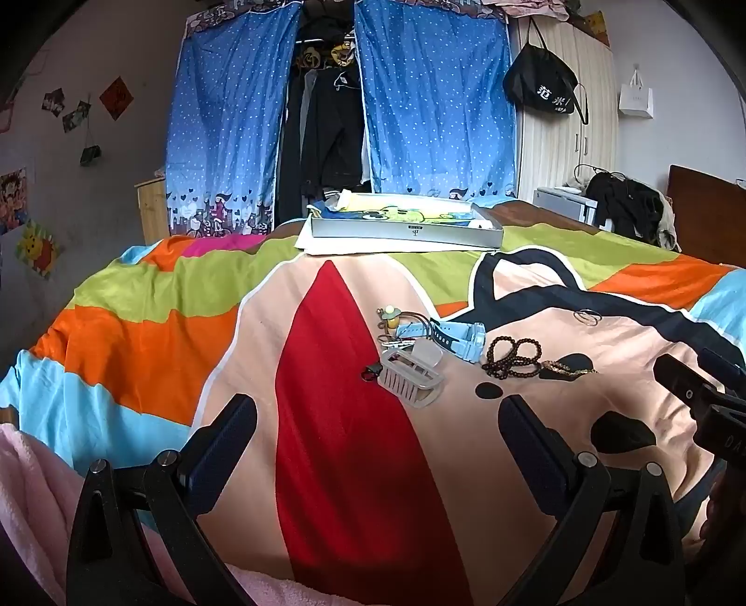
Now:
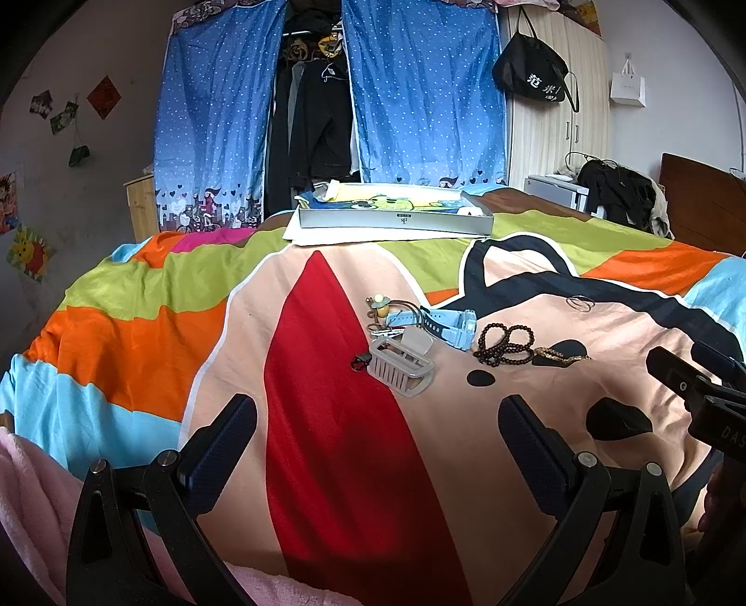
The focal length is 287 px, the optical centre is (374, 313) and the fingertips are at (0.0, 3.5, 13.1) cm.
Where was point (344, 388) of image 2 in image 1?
[354, 398]
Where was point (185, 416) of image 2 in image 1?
[195, 422]
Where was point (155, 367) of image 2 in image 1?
[164, 371]
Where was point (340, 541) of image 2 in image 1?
[345, 547]
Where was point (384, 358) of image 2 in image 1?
[394, 369]
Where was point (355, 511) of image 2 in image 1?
[362, 518]
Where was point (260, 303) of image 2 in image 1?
[272, 311]
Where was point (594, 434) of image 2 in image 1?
[598, 446]
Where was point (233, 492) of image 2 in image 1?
[239, 496]
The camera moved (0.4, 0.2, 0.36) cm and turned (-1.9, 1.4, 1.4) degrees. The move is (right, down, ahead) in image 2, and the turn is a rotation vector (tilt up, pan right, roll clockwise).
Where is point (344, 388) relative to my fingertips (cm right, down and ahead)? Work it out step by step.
Same point in image 1: (354, 398)
Lens distortion: small
Without the rotation = (354, 398) rotated by (1.9, -1.4, -1.4) degrees = (349, 388)
Disparity in x = 349 - 344 = 5 px, too small to triangulate
Depth ≈ 24.7 cm
Right of the camera ≈ -2.7 cm
Down from the camera ≈ 6.6 cm
Offset = (right, down, depth) - fingertips = (-2.7, 6.6, 24.7) - (0.0, 3.5, 13.1) = (-2.7, 3.1, 11.6) cm
Is that point where the fingertips would close? no
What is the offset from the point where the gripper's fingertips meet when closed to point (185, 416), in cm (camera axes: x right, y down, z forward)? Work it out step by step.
Same point in image 1: (195, 422)
Lens distortion: too large to triangulate
Depth ≈ 19.6 cm
Right of the camera ≈ -16.3 cm
Down from the camera ≈ 8.9 cm
Offset = (right, down, depth) - fingertips = (-16.3, 8.9, 19.6) - (0.0, 3.5, 13.1) = (-16.3, 5.4, 6.5) cm
Is that point where the fingertips would close? no
